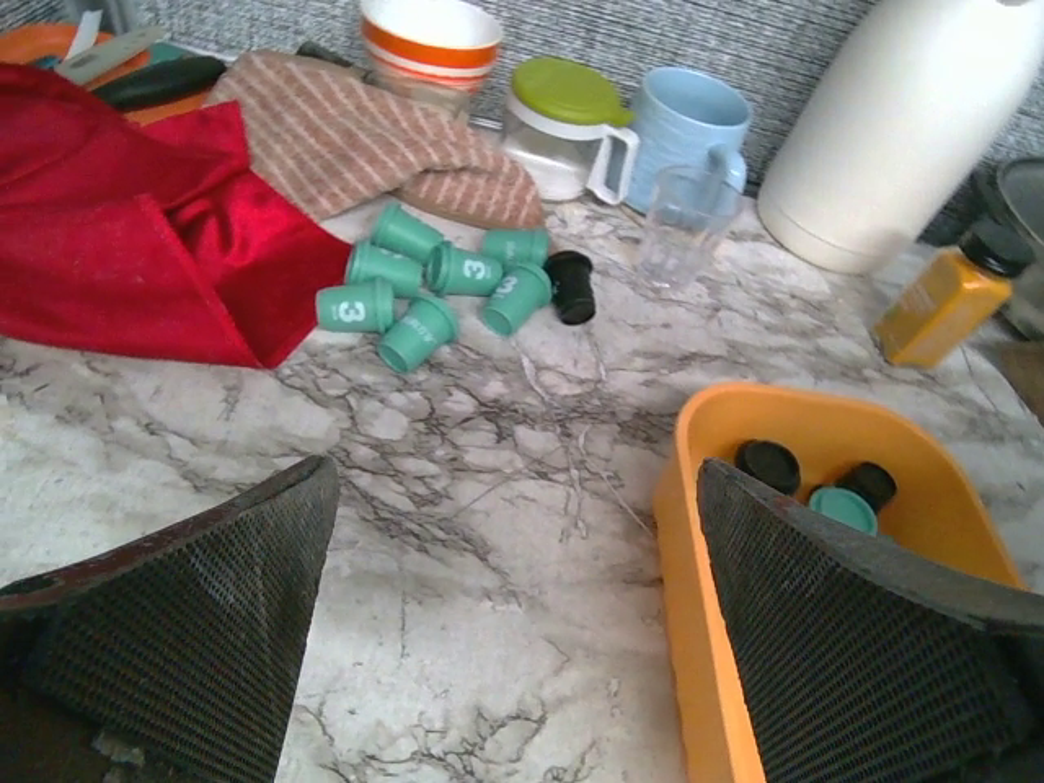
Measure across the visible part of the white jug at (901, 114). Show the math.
Physical size ~ 12.8 cm
Edges: (833, 64), (972, 167)
Size in pixels = sqrt((972 - 833)**2 + (167 - 64)**2) = 173 px
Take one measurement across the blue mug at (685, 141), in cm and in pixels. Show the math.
Physical size ~ 7.7 cm
Edges: (639, 138), (742, 145)
Size in pixels = sqrt((742 - 639)**2 + (145 - 138)**2) = 103 px
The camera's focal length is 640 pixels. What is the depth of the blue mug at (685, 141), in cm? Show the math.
Depth = focal length * physical size / size in pixels = 640 * 7.7 / 103 = 47.8 cm
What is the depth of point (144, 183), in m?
0.394
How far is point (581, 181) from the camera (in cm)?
51.2
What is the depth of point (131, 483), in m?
0.300
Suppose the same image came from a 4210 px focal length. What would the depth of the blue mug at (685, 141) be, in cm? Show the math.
Depth = focal length * physical size / size in pixels = 4210 * 7.7 / 103 = 314.7 cm
